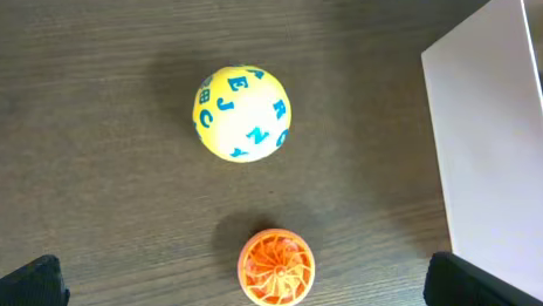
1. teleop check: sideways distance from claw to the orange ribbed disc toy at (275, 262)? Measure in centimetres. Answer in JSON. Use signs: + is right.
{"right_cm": 1.7}
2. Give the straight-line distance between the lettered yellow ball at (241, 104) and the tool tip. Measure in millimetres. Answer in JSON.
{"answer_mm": 147}
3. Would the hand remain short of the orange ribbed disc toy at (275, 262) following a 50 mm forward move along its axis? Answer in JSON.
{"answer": true}
